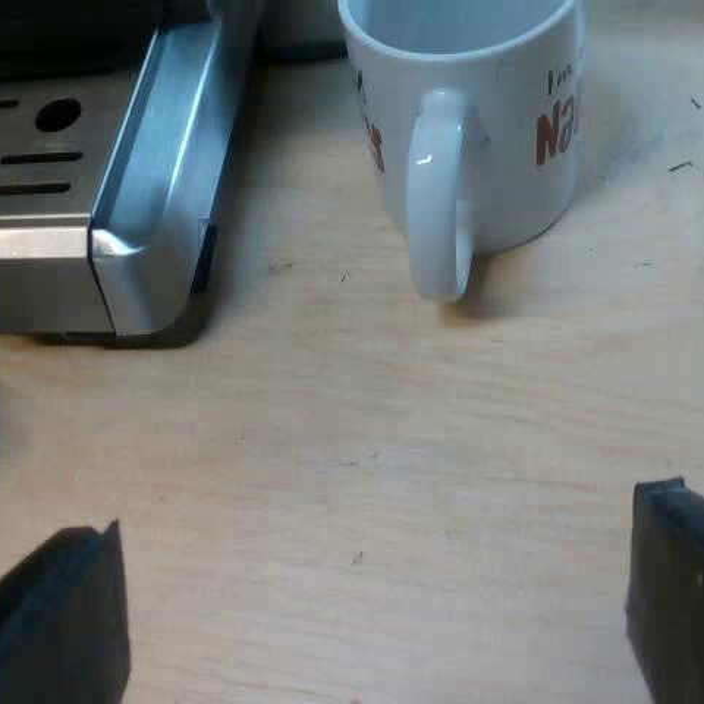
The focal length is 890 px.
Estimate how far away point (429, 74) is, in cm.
27.8
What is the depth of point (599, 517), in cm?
28.8
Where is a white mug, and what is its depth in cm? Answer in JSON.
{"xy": [471, 118], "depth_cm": 28.9}
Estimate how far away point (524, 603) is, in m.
0.28
